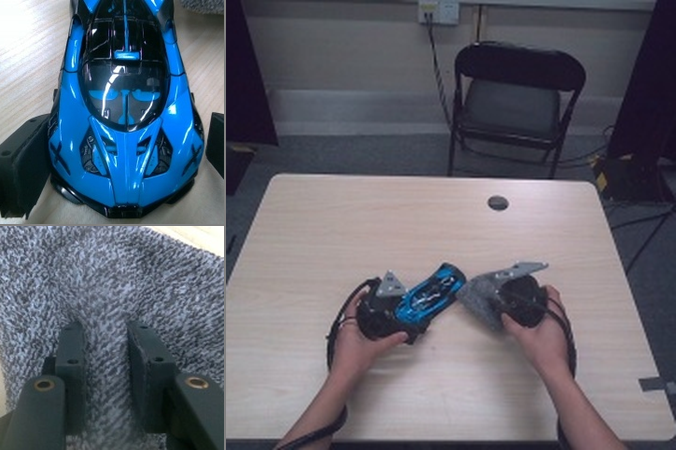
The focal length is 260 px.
- Assess if the spot at (177, 439) is at a larger distance from the camera than the spot at (119, 270).
[A] No
[B] Yes
- A
- So how far away from us is the grey knitted cloth at (139, 304) in this picture?
[A] 9 cm
[B] 13 cm
- A
- Find the depth of the spot at (27, 244).
[A] 5 cm
[B] 9 cm
- B
- So how far is the grey knitted cloth at (139, 304) from the spot at (100, 227)?
[A] 6 cm
[B] 3 cm
- B
- Find the depth of the spot at (181, 267).
[A] 10 cm
[B] 6 cm
- A
